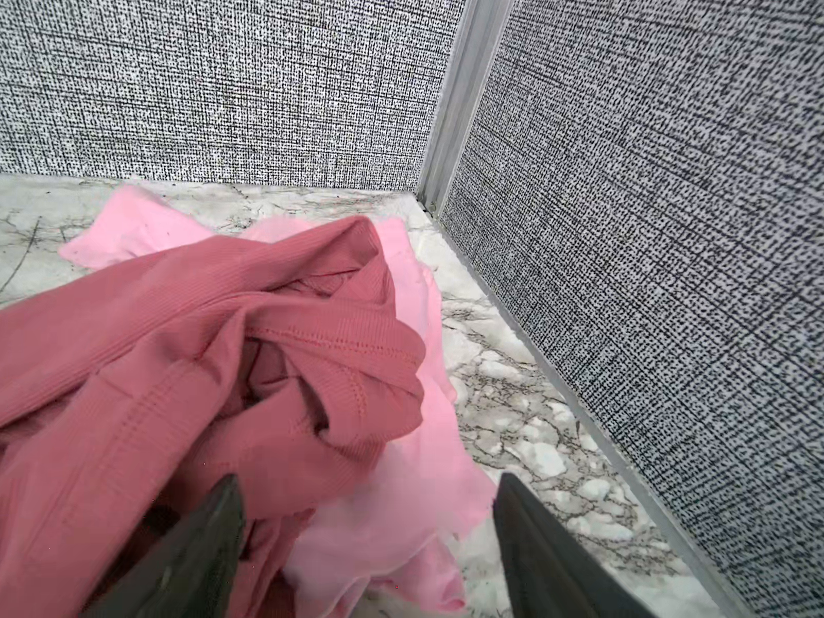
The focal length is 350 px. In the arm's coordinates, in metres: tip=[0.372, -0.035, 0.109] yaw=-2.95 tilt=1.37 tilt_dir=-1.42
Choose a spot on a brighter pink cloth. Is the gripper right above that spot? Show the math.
Brighter pink cloth: at (371, 539)
Going straight down, the gripper lands at: (343, 564)
Offset right in the image ≈ 0.011 m
Offset up in the image ≈ 0.008 m
Image right, in the arm's axes = (cos(yaw), sin(yaw)) = (cos(-2.95), sin(-2.95)) = (-0.982, -0.190)
Image up, in the arm's axes = (-sin(yaw), cos(yaw)) = (0.190, -0.982)
Move = offset right · image right + offset up · image up = 0.011 · (-0.982, -0.190) + 0.008 · (0.190, -0.982) = (-0.009, -0.010) m
Target = tip + move = (0.372, -0.035) + (-0.009, -0.010) = (0.363, -0.045) m
Length of the move = √((-0.009)² + (-0.010)²) = 0.013 m
Lined up (within 0.02 m)? 0.013 < 0.02, so yes
